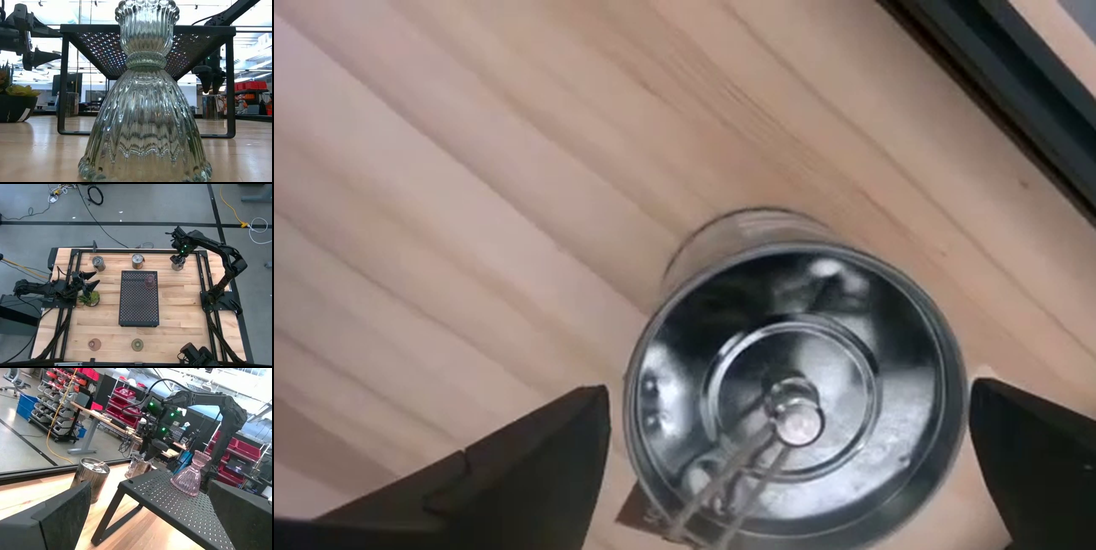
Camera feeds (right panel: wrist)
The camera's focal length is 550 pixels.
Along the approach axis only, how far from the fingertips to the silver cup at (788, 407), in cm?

about 0.7 cm

